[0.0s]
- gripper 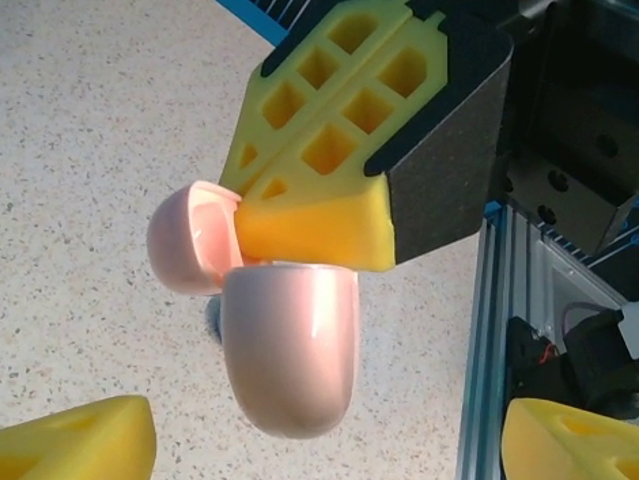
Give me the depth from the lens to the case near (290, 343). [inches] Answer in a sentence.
In this image, the depth of the case near (290, 343) is roughly 3.3 inches.

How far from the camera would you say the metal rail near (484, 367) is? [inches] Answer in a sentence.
In camera coordinates, the metal rail near (484, 367) has a depth of 22.1 inches.

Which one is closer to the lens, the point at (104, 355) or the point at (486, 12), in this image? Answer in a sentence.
Between the point at (104, 355) and the point at (486, 12), the one more in the foreground is the point at (486, 12).

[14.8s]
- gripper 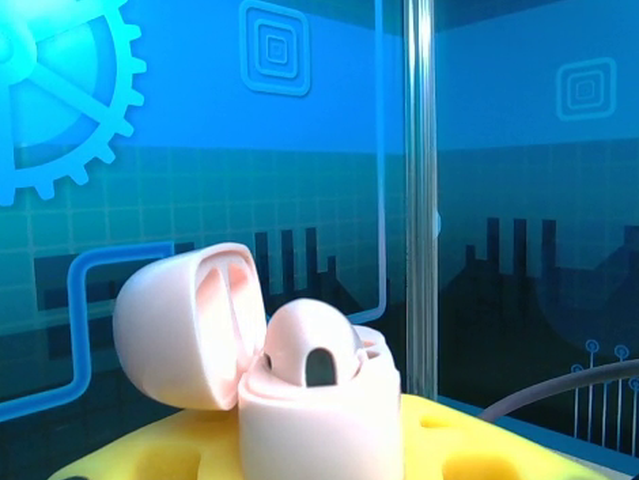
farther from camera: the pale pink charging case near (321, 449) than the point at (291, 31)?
no

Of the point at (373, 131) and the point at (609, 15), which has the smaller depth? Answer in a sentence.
Of the two, the point at (373, 131) and the point at (609, 15), the one nearest the camera is the point at (609, 15).

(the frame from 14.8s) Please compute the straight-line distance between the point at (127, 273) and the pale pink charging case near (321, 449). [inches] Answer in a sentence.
A straight line from the point at (127, 273) to the pale pink charging case near (321, 449) would be 22.0 inches long.

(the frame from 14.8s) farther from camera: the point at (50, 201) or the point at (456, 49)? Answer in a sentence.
In terms of distance to the camera, between the point at (50, 201) and the point at (456, 49) the larger belongs to the point at (456, 49).

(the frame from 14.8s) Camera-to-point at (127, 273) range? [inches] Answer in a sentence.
The range from the camera to the point at (127, 273) is 22.6 inches.

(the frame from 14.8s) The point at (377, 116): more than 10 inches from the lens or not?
yes

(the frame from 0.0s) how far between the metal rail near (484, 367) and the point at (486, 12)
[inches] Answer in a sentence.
The vector from the metal rail near (484, 367) to the point at (486, 12) has a length of 20.0 inches.

